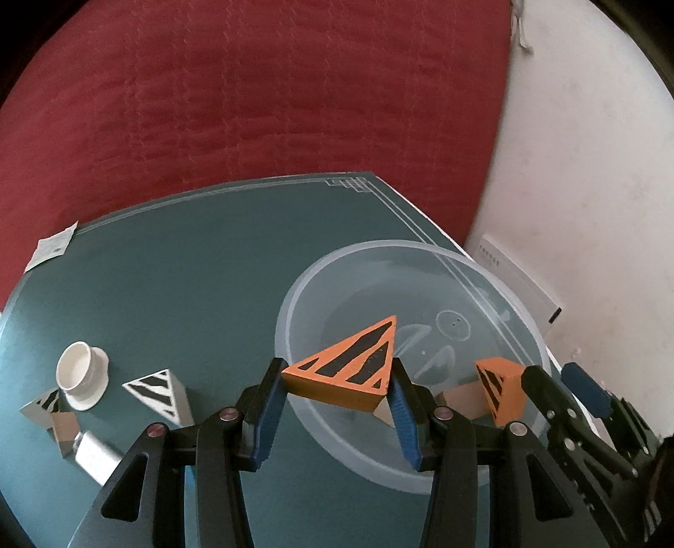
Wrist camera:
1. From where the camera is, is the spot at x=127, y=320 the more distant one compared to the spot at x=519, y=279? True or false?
false
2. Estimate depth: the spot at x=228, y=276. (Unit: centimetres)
about 24.9 cm
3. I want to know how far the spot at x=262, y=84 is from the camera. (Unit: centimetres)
about 35.4 cm
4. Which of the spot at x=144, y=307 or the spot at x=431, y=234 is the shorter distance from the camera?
the spot at x=144, y=307
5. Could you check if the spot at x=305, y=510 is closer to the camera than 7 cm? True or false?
false
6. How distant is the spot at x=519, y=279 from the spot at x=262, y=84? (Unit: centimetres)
about 88.5 cm
